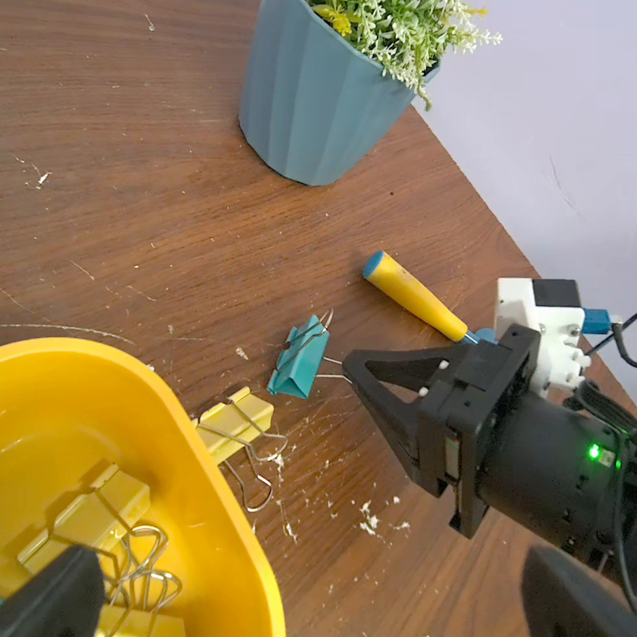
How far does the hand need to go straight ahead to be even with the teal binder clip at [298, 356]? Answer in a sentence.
I'd say 18.1 centimetres.
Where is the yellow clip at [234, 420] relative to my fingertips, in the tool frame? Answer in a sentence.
In the end effector's frame, the offset from the fingertips to the yellow clip at [234, 420] is 4.0 centimetres to the left, 7.7 centimetres down and 13.2 centimetres forward.
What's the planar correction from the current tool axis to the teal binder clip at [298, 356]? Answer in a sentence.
You'd move 0.5 centimetres to the left and 6.9 centimetres down.
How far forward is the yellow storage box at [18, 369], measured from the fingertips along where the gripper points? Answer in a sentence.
It's 7.8 centimetres.
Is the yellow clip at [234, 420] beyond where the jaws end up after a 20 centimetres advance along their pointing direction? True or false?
false
